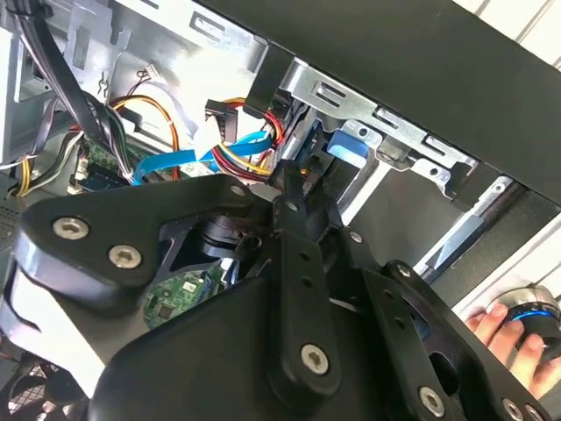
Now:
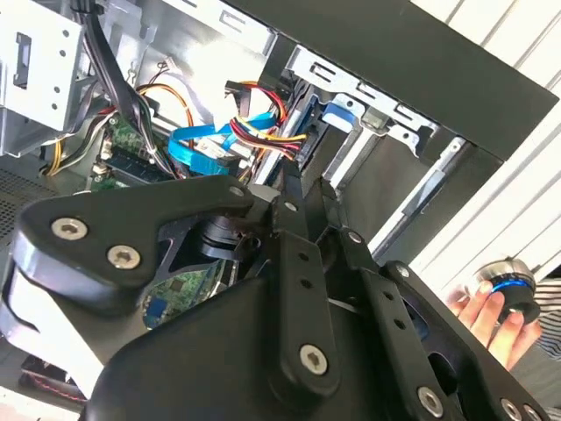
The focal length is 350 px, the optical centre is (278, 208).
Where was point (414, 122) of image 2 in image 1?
[447, 157]
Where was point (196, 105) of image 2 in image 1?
[183, 119]
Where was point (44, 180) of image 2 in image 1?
[12, 202]
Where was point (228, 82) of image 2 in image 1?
[209, 101]
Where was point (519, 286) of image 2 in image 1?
[543, 316]
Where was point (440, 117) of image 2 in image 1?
[479, 153]
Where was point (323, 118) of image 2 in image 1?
[329, 150]
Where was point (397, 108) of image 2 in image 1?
[426, 140]
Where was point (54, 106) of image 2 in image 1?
out of view
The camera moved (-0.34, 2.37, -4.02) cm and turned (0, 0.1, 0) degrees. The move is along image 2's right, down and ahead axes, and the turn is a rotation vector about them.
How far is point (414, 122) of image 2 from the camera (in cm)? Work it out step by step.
Same point in image 1: (447, 157)
Lens distortion: small
With the camera's turn undone = (447, 157) rotated by (0, -0.1, 0) degrees = (446, 157)
Disparity in y = 157 - 122 = 35 px
Pixels from centre = 157 - 208 = -51 px
Depth = (focal length · move down - pixels from centre · move ahead) / disparity = (350 · 2.37 - (-51) · (-4.02)) / 35 = (829.5 - 205.02) / 35 = 624.48 / 35 = 17.8 cm
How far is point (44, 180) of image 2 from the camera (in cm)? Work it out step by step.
Same point in image 1: (12, 202)
Lens distortion: small
With the camera's turn undone = (12, 202) rotated by (0, -0.1, 0) degrees = (11, 202)
Disparity in x = 11 - 44 = -33 px
Pixels from centre = 11 - 278 = -267 px
Depth = (focal length · move right - pixels from centre · move ahead) / disparity = (350 · (-0.34) - (-267) · (-4.02)) / (-33) = (-119 - 1073.34) / (-33) = -1192.34 / (-33) = 36.1 cm
